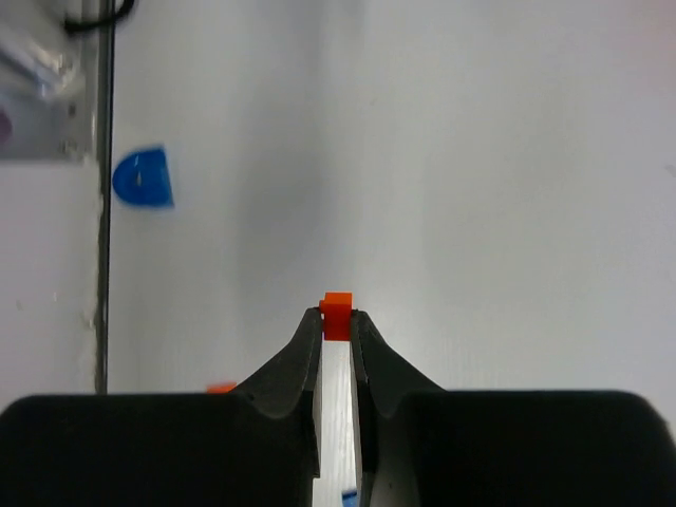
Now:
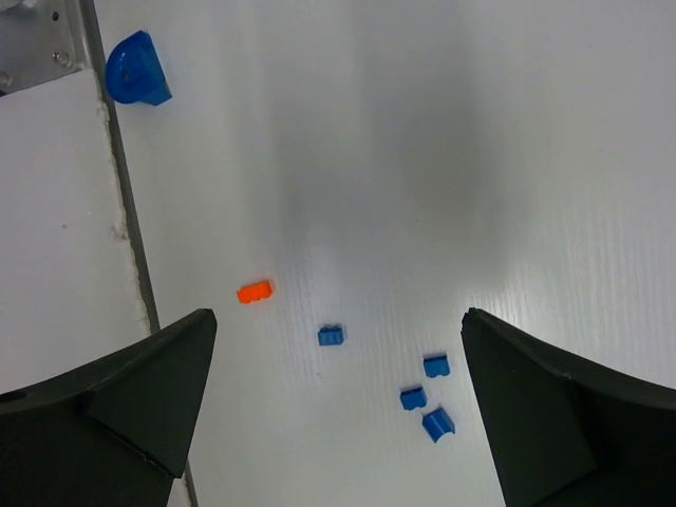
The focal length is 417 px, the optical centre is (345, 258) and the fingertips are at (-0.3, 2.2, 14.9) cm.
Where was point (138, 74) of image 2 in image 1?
[150, 183]
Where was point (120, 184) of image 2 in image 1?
[99, 274]
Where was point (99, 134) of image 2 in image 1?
[90, 223]
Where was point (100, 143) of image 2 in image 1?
[89, 231]
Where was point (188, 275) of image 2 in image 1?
[152, 371]
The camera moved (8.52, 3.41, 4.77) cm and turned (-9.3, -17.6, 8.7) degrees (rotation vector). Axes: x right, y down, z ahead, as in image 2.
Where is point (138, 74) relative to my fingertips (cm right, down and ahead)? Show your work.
Same point in image 1: (150, 183)
Lens distortion: small
With the camera's turn undone = (150, 183) rotated by (9.3, 17.6, -8.7) degrees = (273, 141)
Disparity in x = 273 - 138 = 135 px
Pixels from centre = 273 - 345 = -72 px
Depth = (focal length * move right - pixels from centre * move ahead) / disparity = (417 * 8.52 - (-72) * 4.77) / 135 = (3552.84 - (-343.44)) / 135 = 3896.28 / 135 = 28.9 cm
Right of the camera ~ -14.6 cm
Down from the camera ~ -12.9 cm
From the fingertips = (right, down, depth) - fingertips = (-14.6, -12.9, 28.9) - (-0.3, 2.2, 14.9) = (-14.3, -15.1, 14.0) cm
Between the fingers? no
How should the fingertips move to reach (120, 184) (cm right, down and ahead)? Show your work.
Same point in image 1: (99, 274)
Lens distortion: small
With the camera's turn undone = (99, 274) rotated by (9.3, 17.6, -8.7) degrees = (249, 232)
Disparity in x = 249 - 120 = 129 px
Pixels from centre = 249 - 345 = -96 px
Depth = (focal length * move right - pixels from centre * move ahead) / disparity = (417 * 8.52 - (-96) * 4.77) / 129 = (3552.84 - (-457.92)) / 129 = 4010.76 / 129 = 31.1 cm
Right of the camera ~ -17.0 cm
Down from the camera ~ -5.6 cm
From the fingertips = (right, down, depth) - fingertips = (-17.0, -5.6, 31.1) - (-0.3, 2.2, 14.9) = (-16.7, -7.8, 16.2) cm
Between the fingers? no
